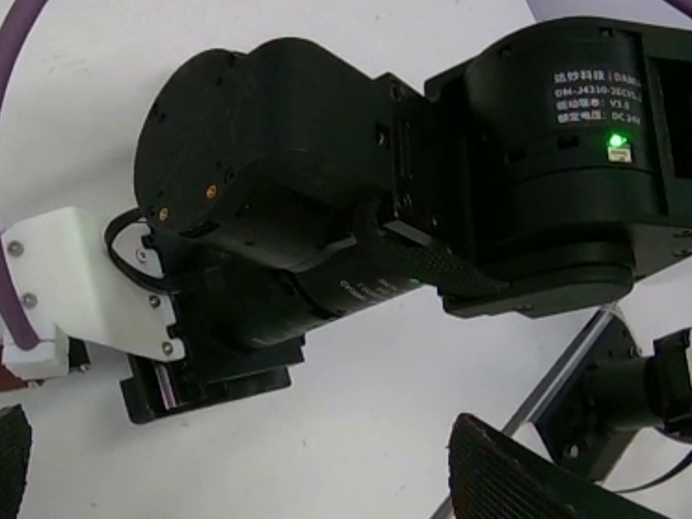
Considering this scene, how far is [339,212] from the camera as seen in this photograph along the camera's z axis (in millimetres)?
221

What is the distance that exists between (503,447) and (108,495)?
0.30 metres

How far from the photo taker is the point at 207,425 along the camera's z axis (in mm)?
421

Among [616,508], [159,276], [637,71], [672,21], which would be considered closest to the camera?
[616,508]

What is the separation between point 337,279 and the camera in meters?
0.27

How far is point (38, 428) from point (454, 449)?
10.97 inches

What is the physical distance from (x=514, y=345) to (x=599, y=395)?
100 mm

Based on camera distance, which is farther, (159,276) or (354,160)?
(159,276)

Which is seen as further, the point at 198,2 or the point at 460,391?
the point at 460,391

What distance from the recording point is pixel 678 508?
76.3cm

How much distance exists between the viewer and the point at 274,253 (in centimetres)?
23.0

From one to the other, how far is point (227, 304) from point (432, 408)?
0.992 feet

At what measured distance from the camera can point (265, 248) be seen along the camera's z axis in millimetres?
224

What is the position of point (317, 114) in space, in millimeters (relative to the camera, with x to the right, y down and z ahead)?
(-8, -38, 197)

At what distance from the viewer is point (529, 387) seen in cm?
64.6

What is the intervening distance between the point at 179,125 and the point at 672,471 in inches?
27.90

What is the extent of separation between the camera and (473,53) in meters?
0.73

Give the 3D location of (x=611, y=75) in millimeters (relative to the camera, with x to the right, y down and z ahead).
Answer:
(73, -50, 217)

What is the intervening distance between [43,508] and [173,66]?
0.948 feet

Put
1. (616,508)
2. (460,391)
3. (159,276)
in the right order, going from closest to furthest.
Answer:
(616,508) < (159,276) < (460,391)

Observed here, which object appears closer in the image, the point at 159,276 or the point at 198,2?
the point at 159,276

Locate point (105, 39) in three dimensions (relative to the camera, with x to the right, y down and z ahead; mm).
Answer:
(-149, -135, 450)

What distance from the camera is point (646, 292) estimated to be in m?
0.82
